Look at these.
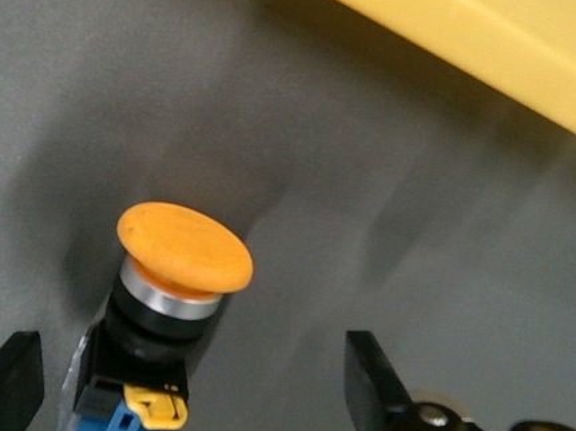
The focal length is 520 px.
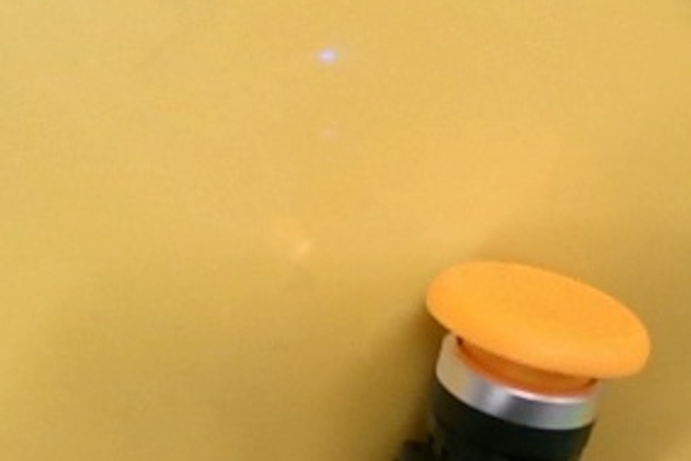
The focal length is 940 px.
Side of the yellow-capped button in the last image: right.
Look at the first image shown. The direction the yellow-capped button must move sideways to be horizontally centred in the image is right.
